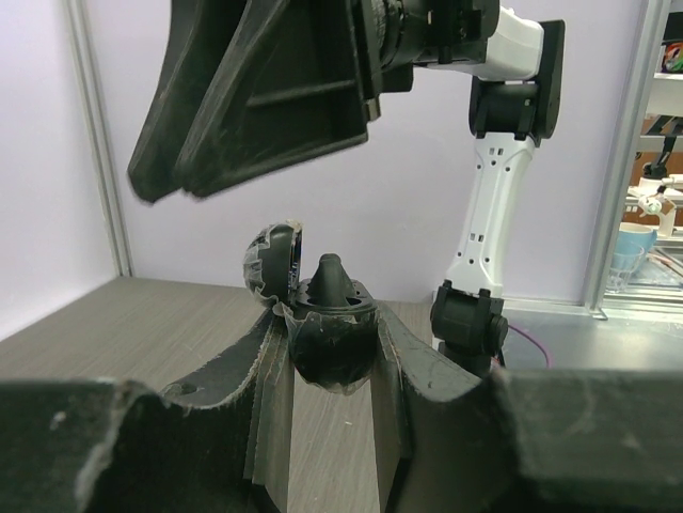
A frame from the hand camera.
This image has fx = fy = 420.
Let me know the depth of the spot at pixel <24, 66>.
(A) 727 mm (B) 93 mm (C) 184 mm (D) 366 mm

A

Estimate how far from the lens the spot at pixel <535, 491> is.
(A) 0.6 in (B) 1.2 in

B

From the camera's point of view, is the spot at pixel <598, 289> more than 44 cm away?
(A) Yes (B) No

A

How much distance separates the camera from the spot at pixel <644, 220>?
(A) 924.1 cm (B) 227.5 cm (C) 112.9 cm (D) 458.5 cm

C

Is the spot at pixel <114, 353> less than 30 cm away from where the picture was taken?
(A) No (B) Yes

A

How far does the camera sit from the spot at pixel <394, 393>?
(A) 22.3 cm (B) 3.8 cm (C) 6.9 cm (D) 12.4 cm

C

